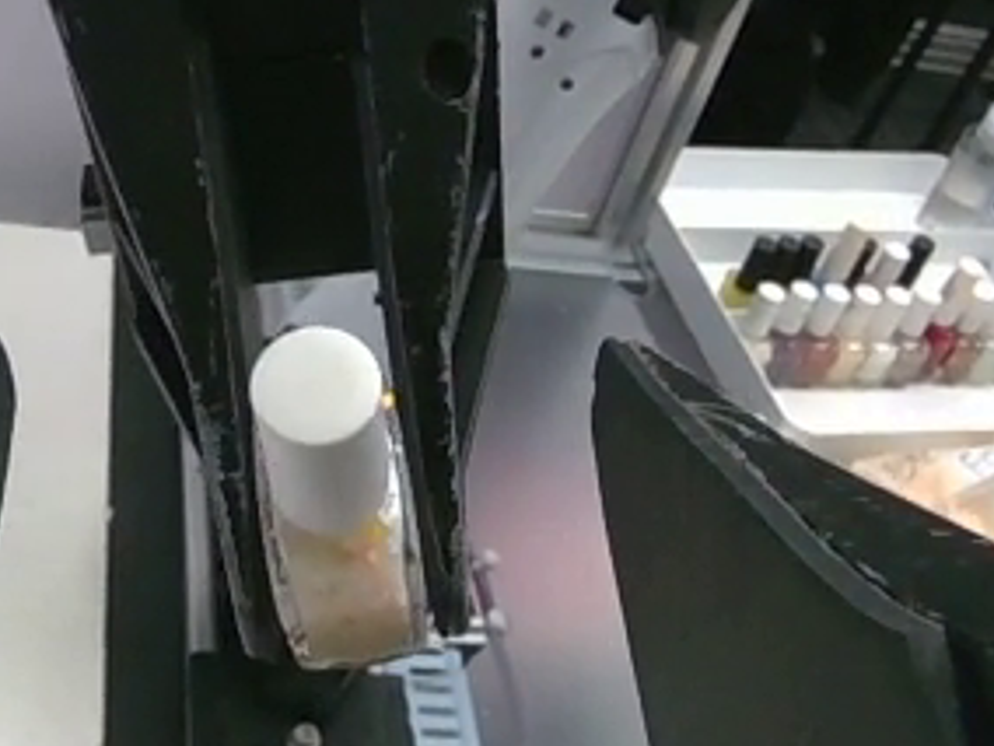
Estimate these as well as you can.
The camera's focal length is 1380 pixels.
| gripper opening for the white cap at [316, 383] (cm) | 1.5 |
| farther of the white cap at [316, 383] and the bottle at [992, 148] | bottle |
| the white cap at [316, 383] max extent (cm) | 2.8 |
